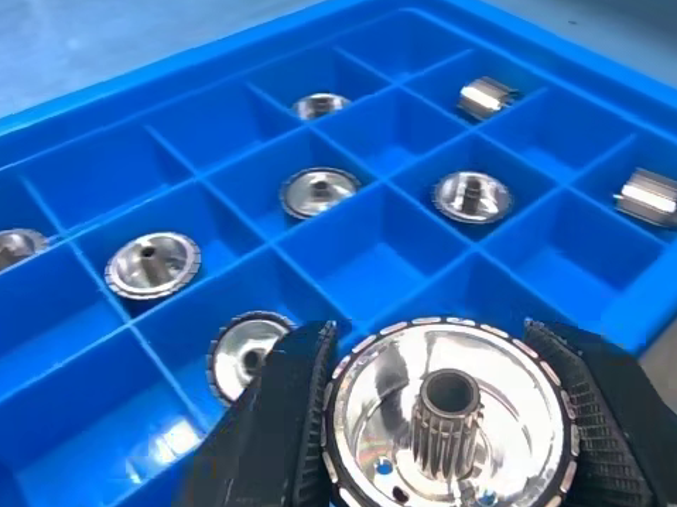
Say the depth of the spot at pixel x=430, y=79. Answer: 29.0 centimeters.
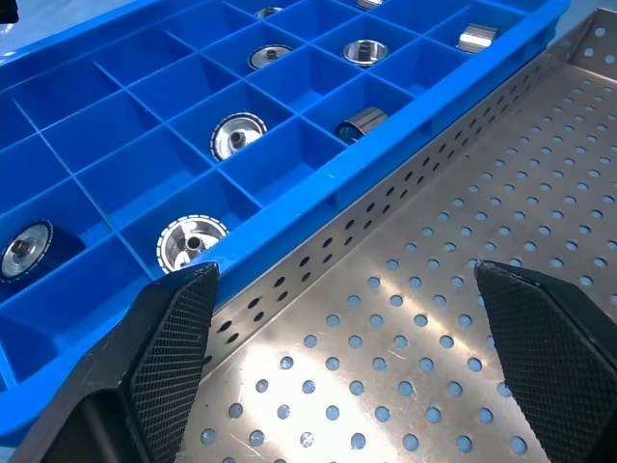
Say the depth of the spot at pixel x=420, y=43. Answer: 27.4 centimeters.
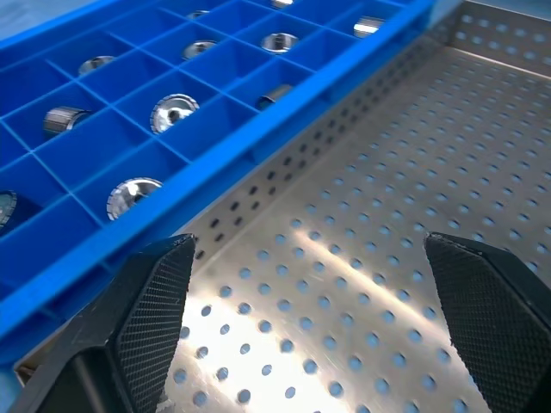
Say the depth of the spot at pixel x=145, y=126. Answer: 26.8 centimeters.
